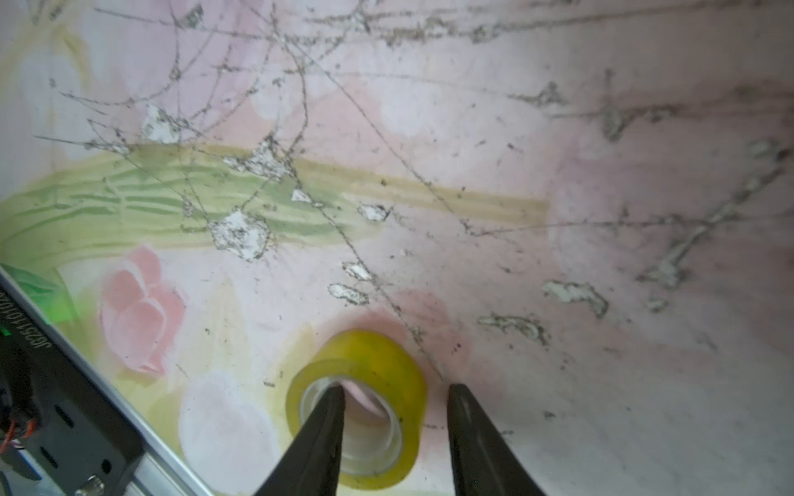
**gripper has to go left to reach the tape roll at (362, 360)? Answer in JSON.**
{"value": true}

